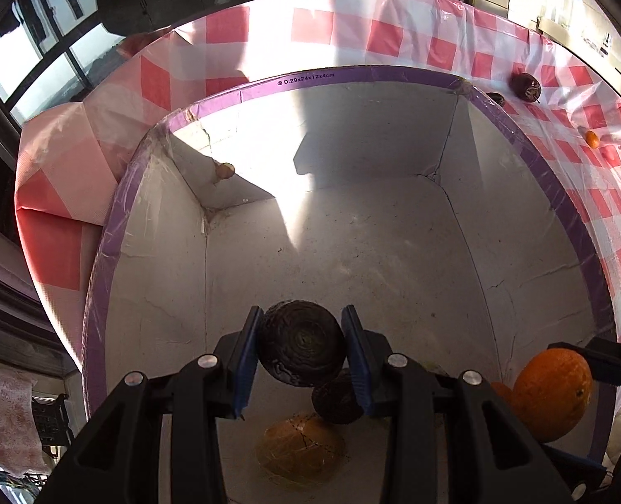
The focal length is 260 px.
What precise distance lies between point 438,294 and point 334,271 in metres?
0.09

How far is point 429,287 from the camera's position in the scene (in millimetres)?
190

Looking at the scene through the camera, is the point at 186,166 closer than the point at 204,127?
No

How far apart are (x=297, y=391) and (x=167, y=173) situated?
0.19m

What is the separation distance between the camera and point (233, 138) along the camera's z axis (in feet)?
0.59

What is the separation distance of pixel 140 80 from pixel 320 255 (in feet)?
0.77

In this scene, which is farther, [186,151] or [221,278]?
[221,278]

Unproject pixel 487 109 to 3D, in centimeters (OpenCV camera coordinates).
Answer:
(12.4, -9.8, 12.5)

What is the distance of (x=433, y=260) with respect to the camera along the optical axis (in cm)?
19.9

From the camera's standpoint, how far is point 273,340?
99mm

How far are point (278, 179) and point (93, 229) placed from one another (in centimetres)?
16.4

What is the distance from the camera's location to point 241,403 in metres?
0.07

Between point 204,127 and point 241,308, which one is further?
point 241,308

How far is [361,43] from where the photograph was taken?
272 millimetres

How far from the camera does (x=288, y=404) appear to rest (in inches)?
6.52

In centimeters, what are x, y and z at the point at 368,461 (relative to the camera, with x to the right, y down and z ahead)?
(4.4, 15.4, 13.7)

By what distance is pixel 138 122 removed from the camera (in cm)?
15.8

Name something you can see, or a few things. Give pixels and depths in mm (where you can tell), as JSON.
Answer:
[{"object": "dark wrinkled passion fruit", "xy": [301, 343], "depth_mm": 99}, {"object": "small orange fruit", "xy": [592, 139]}, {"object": "tan round fruit", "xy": [301, 448], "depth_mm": 125}]
